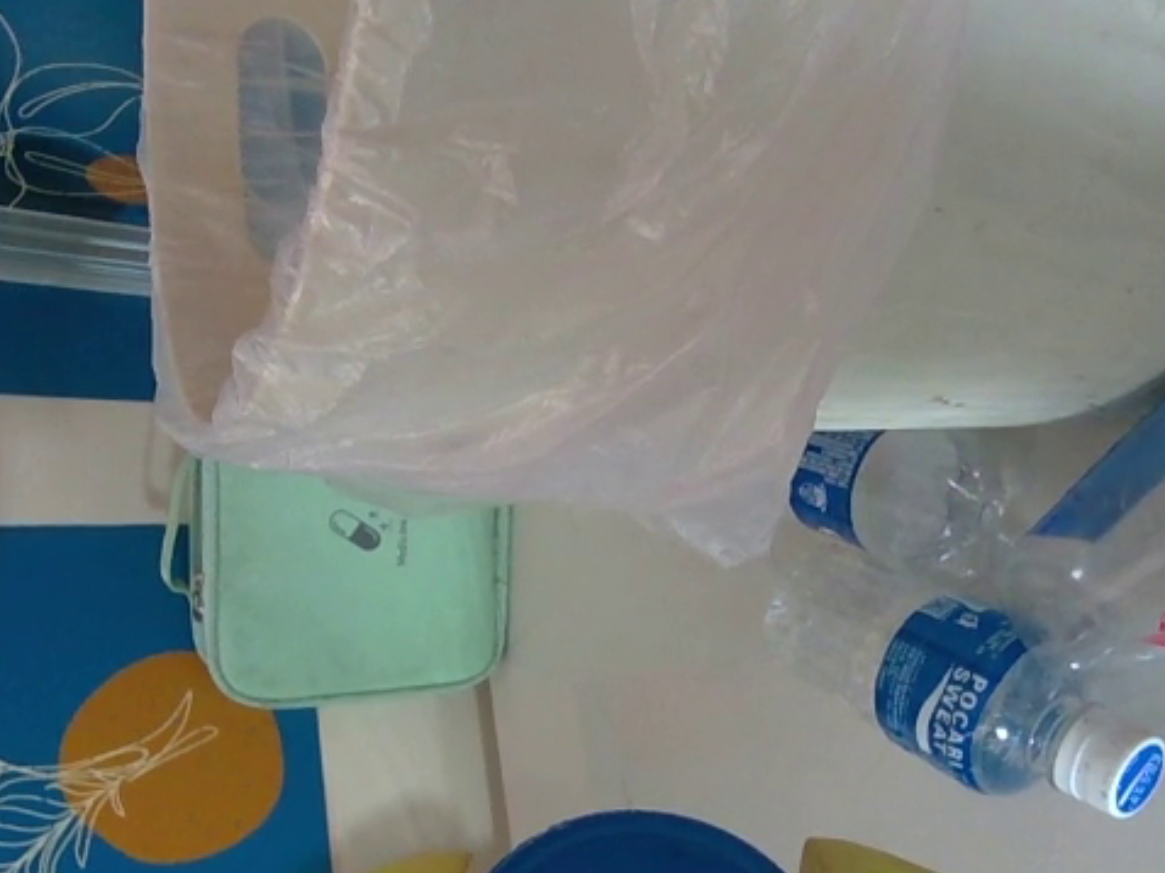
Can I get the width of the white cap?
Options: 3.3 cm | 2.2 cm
3.3 cm
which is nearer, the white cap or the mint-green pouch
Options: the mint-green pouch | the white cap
the white cap
